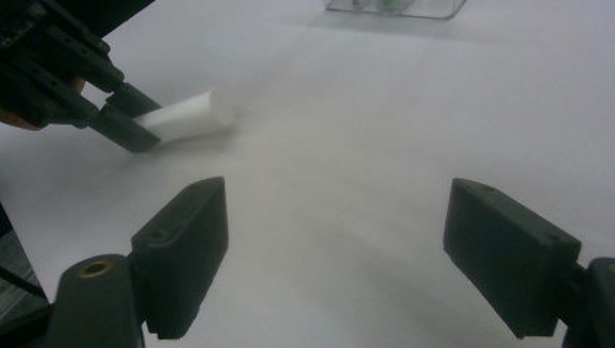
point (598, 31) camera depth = 20 cm
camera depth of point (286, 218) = 18 cm
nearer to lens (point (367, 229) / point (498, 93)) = point (367, 229)
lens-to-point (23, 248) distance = 23 cm
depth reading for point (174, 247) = 6 cm
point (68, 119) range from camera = 19 cm
